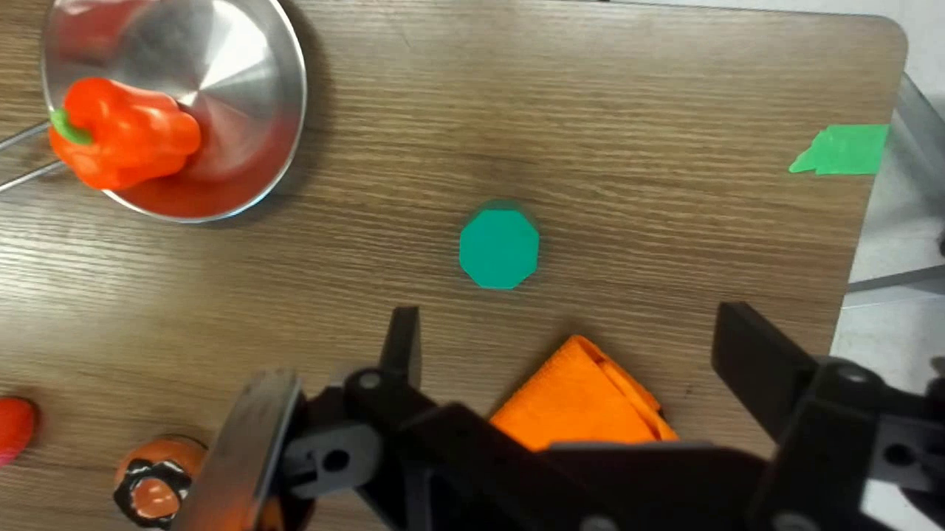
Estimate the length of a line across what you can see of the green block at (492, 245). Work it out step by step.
True span: about 4.0 cm
Endpoints: (459, 245), (539, 245)
Apparent span = 539 - 459 = 80 px
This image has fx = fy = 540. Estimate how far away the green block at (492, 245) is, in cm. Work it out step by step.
Depth = focal length * true span / apparent span = 540 * 4.0 / 80 = 27.0 cm
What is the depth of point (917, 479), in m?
0.113
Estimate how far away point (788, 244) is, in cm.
28.5
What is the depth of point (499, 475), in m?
0.081
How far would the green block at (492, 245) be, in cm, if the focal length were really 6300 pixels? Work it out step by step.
Depth = focal length * true span / apparent span = 6300 * 4.0 / 80 = 315.0 cm
